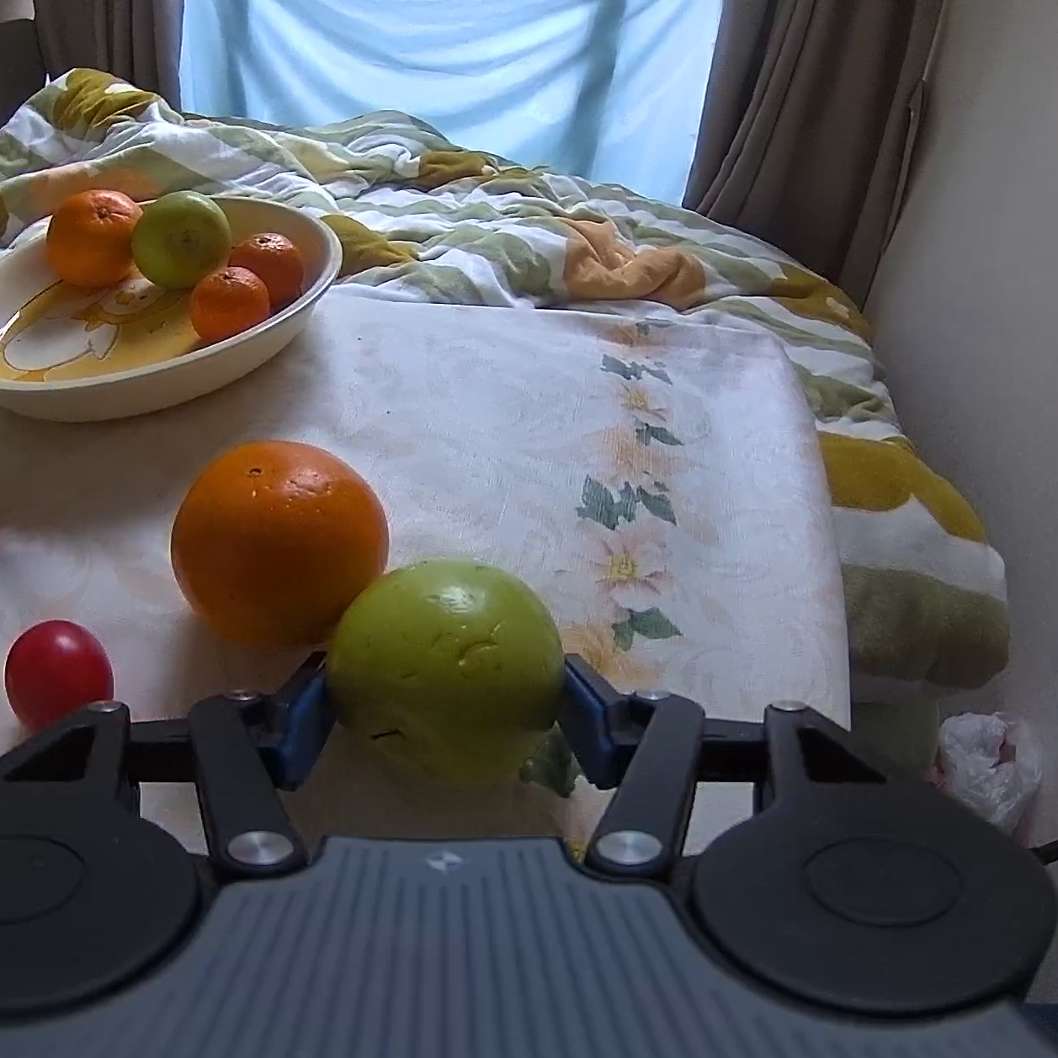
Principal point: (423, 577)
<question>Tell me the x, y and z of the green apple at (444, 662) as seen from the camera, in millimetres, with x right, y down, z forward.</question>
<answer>[1, 26, 110]</answer>
